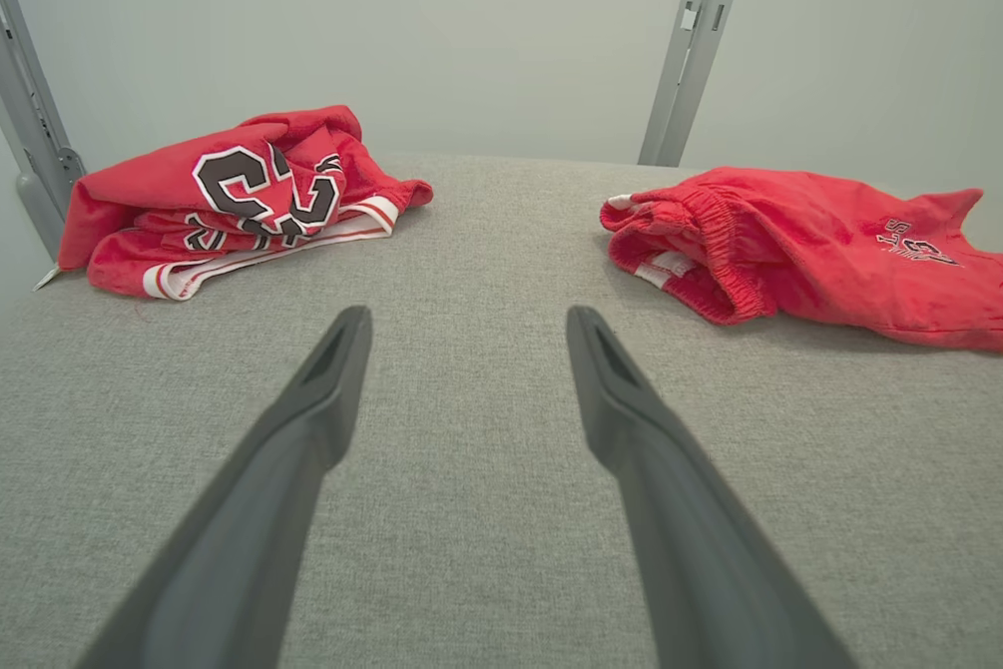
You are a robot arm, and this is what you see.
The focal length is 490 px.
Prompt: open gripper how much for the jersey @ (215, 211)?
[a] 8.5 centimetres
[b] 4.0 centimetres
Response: a

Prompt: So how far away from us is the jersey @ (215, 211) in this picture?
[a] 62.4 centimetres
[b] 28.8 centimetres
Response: b

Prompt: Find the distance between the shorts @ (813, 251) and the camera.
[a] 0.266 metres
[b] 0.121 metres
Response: a

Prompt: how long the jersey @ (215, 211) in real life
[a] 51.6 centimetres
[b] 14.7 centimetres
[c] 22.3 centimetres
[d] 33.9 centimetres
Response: c

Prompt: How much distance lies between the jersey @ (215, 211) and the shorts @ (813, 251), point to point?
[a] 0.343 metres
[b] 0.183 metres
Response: a

